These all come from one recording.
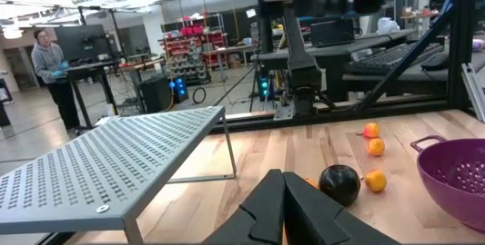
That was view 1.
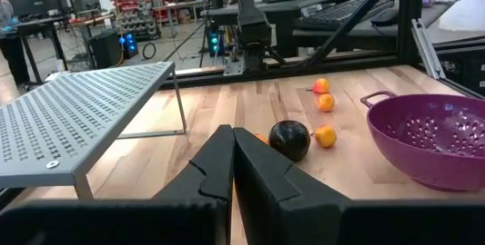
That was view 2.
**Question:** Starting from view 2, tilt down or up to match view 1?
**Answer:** up

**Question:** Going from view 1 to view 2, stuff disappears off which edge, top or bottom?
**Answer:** top

